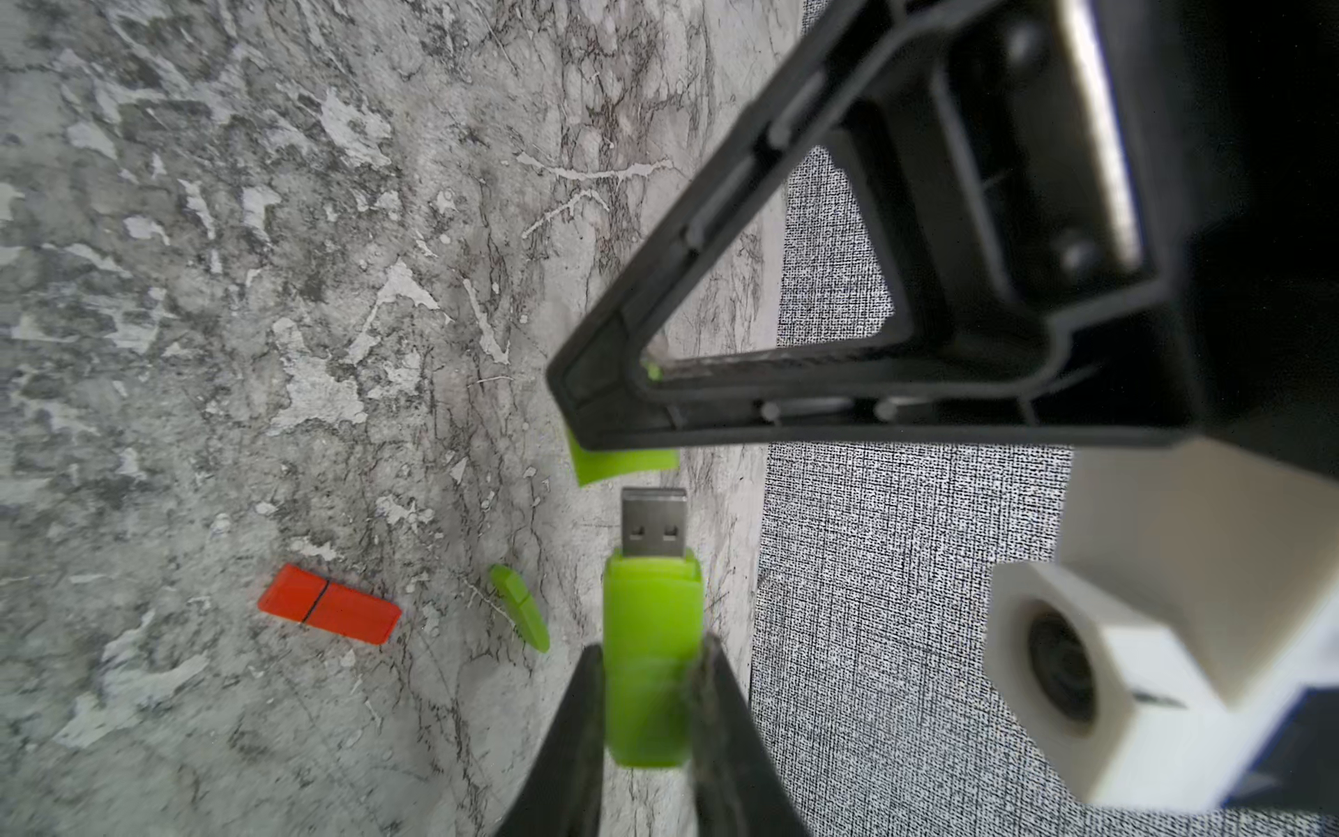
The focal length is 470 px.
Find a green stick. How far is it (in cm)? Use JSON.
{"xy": [651, 623], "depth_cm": 8.5}
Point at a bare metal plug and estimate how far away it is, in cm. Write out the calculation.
Location: (654, 522)
Edge pixels: (621, 522), (687, 522)
Size in the image = 687 - 621 = 66 px
True size ≈ 1.2 cm
Distance = focal length * true size / size in the image = 470 * 1.2 / 66 = 8.5 cm
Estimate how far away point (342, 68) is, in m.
0.20
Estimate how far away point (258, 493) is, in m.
0.19
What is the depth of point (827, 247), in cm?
59.3
